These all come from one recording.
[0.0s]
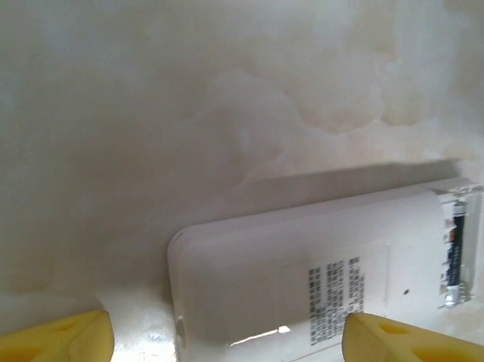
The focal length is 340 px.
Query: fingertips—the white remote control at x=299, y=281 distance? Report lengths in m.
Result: The gap is 0.024 m.
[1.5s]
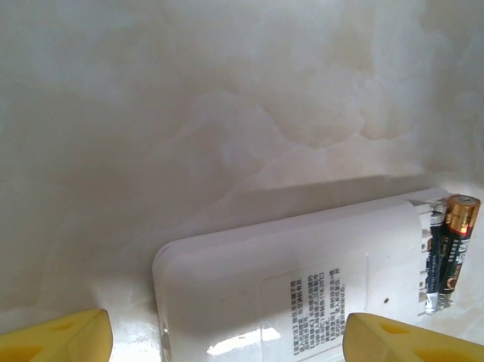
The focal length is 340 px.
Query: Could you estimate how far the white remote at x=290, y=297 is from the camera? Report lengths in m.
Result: Estimated at 0.101 m.
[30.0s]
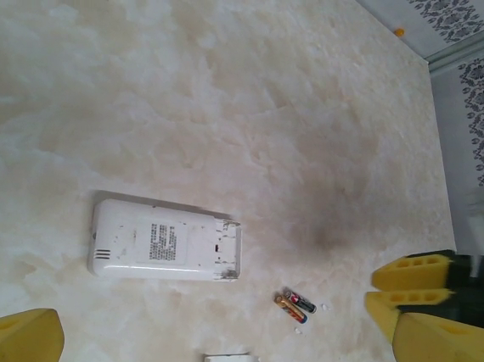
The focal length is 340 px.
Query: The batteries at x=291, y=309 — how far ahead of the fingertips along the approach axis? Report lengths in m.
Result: The batteries at x=291, y=309: 0.182 m.
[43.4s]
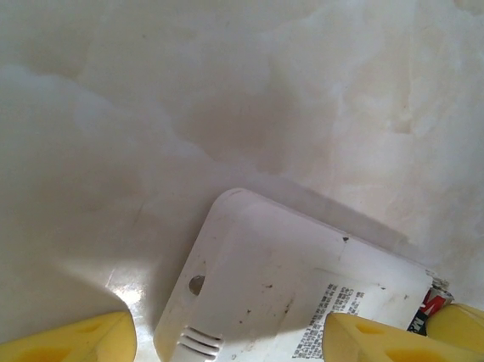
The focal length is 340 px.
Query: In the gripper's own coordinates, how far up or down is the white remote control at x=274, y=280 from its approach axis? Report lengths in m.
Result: Looks like 0.016 m up.
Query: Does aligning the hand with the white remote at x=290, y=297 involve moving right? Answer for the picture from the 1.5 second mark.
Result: Yep.
